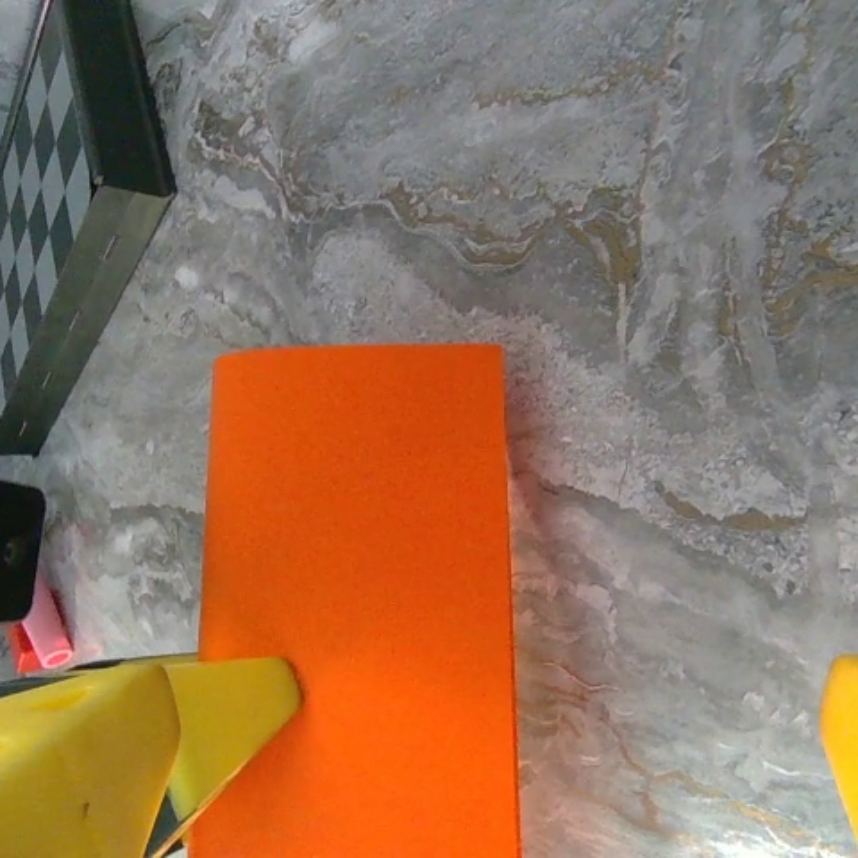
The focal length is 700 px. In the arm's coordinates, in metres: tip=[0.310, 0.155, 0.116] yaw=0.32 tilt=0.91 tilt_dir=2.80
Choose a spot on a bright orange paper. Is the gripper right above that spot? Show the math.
Bright orange paper: pixel (356, 535)
Going straight down, the gripper lands at: (800, 593)
Error right in the picture ≈ -0.097 m
Error up in the picture ≈ 0.013 m
Picture right, in the arm's axes = (cos(yaw), sin(yaw)) = (cos(0.32), sin(0.32)) = (0.949, 0.315)
Picture up, in the arm's axes = (-sin(yaw), cos(yaw)) = (-0.315, 0.949)
Move = error right × picture right + error up × picture up = -0.097 × (0.949, 0.315) + 0.013 × (-0.315, 0.949) = (-0.096, -0.018) m
Goal = tip + move = (0.310, 0.155) + (-0.096, -0.018) = (0.214, 0.137) m
Distance to move = √((-0.096)² + (-0.018)²) = 0.098 m
Lined up (within 0.02 m)? 0.098 ≥ 0.02, so no
